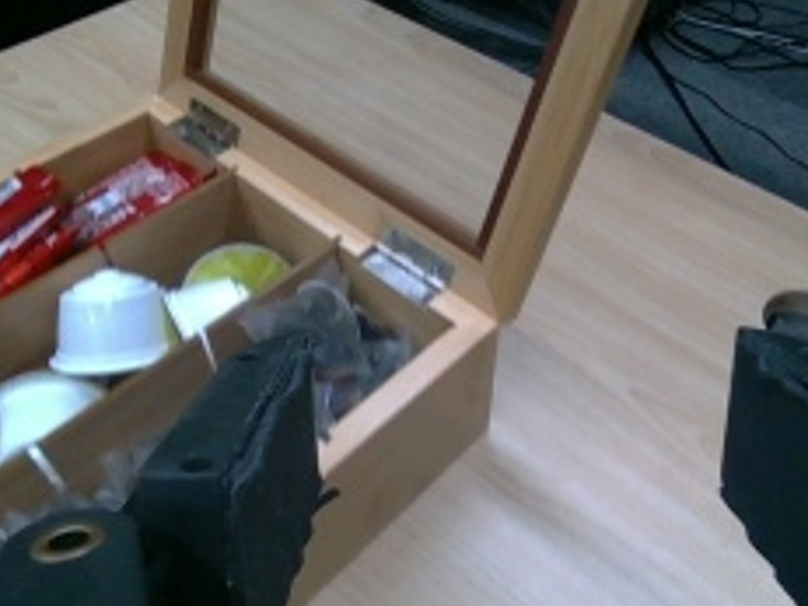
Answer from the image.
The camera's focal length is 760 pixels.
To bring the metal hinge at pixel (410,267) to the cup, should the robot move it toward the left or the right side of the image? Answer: left
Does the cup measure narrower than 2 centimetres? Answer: No
